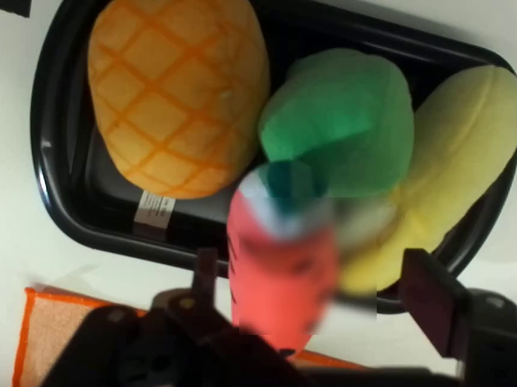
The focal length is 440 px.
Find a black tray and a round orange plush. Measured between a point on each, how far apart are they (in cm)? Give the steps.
Black tray: pixel (90, 195), depth ≈ 26.0 cm
Round orange plush: pixel (177, 51), depth ≈ 18.0 cm
Difference across the image ≈ 8.2 cm
Depth difference = 26.0 - 18.0 = 8.0 cm
Straight-line distance = sqrt(difference across the image^2 + depth difference^2) = sqrt(8.2^2 + 8.0^2) = 11.5 cm
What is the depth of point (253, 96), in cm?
19.7
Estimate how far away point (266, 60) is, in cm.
20.4
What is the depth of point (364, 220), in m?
0.217
